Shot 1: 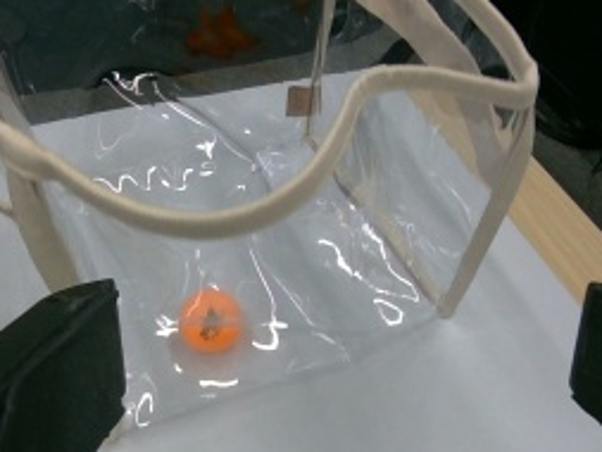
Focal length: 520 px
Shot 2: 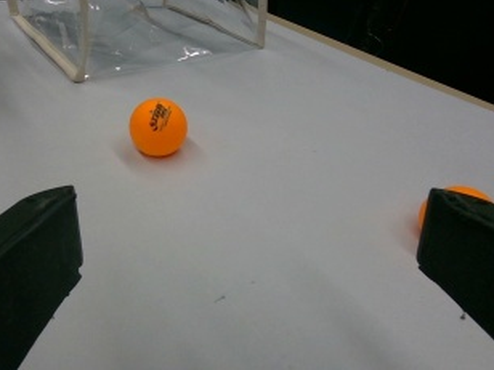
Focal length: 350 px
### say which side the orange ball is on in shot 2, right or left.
left

